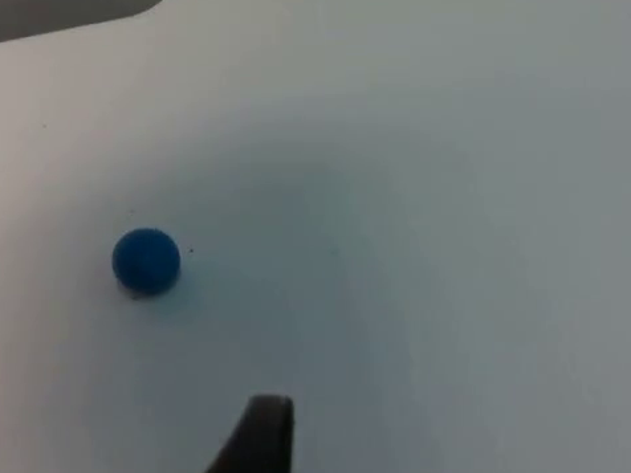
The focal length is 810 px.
the point at (353, 444) observed depth (cm) = 46.3
distance between the point at (350, 154) and the point at (353, 444) (cm) = 22.2
proximity winner the point at (267, 231) vs the point at (92, 25) = point at (267, 231)
Euclidean the point at (92, 25)–the point at (338, 57) (cm) = 22.8
